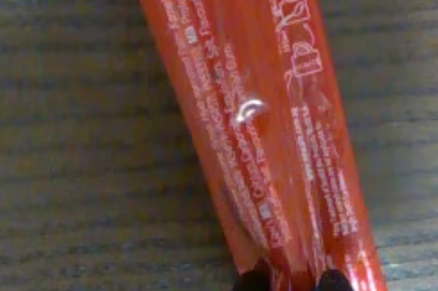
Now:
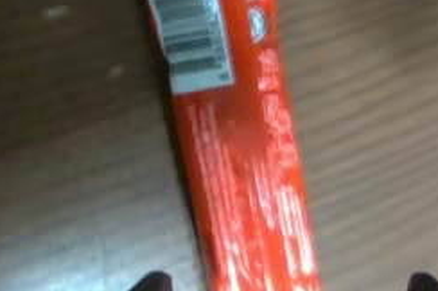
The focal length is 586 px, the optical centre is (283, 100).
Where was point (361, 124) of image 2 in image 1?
out of view
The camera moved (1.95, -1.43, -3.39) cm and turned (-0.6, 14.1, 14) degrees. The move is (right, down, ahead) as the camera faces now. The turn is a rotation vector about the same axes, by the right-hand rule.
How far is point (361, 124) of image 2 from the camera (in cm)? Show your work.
Match in image 1: out of view, so can't triangulate
Estimated depth ≈ 16.1 cm
